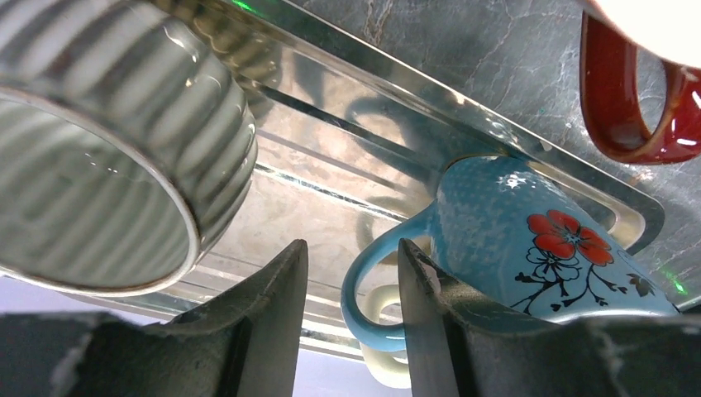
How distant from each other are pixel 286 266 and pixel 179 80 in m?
0.063

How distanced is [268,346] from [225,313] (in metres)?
0.012

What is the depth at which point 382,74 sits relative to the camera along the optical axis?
0.516ft

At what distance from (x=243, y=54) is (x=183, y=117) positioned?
6.1 centimetres

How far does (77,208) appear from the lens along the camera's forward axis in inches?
6.10

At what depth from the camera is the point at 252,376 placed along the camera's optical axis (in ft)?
0.220

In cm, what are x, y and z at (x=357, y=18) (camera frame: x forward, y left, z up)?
(14.2, -0.1, 7.2)

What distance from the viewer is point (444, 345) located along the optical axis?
69 mm

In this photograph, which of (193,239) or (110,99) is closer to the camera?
(110,99)

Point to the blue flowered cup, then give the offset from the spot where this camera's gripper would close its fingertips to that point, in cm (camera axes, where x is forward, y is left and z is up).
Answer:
[529,240], offset (-2.8, -6.1, 0.5)

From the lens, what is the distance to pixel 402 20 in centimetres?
14.3

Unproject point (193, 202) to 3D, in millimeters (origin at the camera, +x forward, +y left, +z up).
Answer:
(104, 48, -1)

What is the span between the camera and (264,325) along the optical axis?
0.076 metres

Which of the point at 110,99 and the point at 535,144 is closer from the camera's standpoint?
the point at 110,99

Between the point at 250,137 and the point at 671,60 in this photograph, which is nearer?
the point at 671,60

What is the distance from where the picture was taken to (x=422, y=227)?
6.55 inches

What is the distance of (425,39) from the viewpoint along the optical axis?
0.148 metres

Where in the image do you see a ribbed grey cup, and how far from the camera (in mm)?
(125, 124), 88 mm

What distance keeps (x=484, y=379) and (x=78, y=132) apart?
0.192 m
